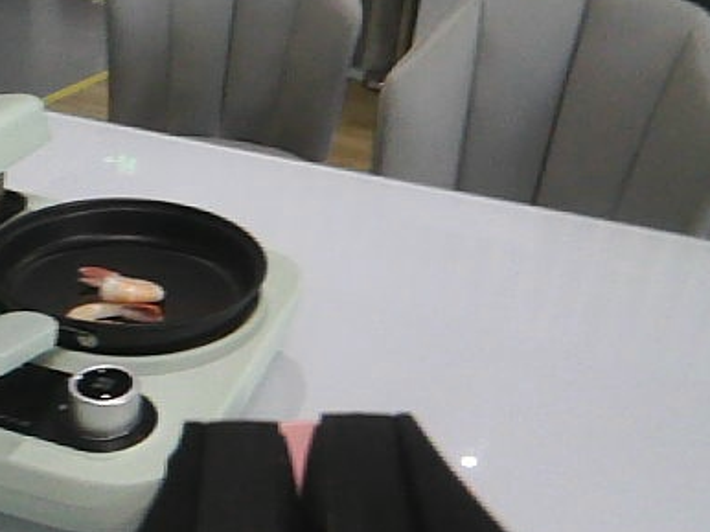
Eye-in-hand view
Give me the range from the camera to the spot at pixel [659, 350]. Round it. Say it as you would aloud.
Answer:
sixty-eight centimetres
Please compute the straight-line distance between the spot at pixel [666, 219] and the spot at pixel [709, 376]. Round it. Say it as you would aloud.
Answer:
sixty-one centimetres
How much further from the camera does the spot at pixel [567, 150] appear to be than the spot at pixel [641, 520]? Round it. Say it as you would aloud.
Answer:
eighty-one centimetres
camera distance: the spot at pixel [709, 376] less than the spot at pixel [83, 131]? Yes or no?
Answer:
yes
Q: distance between the spot at pixel [83, 131] and the spot at pixel [659, 350]? Round it. Say it as you would aloud.
Answer:
fifty-nine centimetres
What distance is there between the spot at pixel [230, 107] and the spot at pixel [567, 150]? Round it. Say it as you would aloud.
Answer:
seventy-seven centimetres
